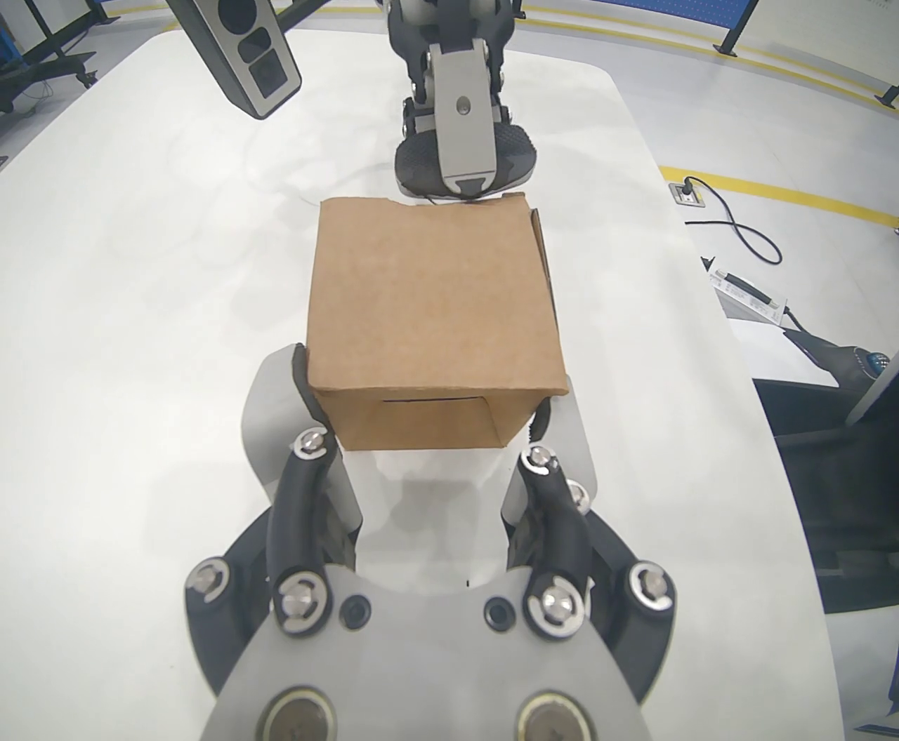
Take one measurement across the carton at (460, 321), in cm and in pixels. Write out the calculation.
True size ≈ 8.3 cm
Edges: (307, 325), (556, 319)
Size in pixels = √((556 − 307)² + (325 − 319)²) = 249 px
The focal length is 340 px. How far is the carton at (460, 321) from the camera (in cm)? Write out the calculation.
Depth = focal length × true size ÷ size in pixels = 340 × 8.3 ÷ 249 = 11.3 cm
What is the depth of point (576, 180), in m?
0.29
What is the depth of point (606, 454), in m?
0.17
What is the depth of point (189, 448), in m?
0.16
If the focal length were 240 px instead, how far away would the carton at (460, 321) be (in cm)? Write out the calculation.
Depth = focal length × true size ÷ size in pixels = 240 × 8.3 ÷ 249 = 8.0 cm
